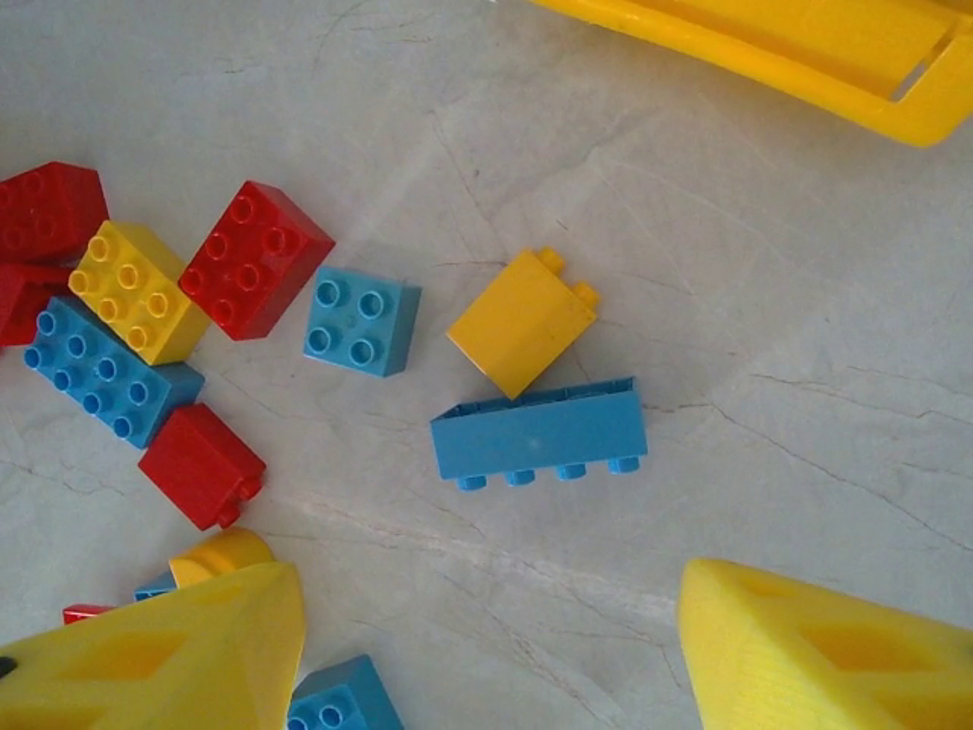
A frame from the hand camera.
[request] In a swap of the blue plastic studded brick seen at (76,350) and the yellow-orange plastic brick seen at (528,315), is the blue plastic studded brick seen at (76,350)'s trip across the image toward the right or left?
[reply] right
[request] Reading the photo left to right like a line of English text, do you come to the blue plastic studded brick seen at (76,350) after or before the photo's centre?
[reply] before
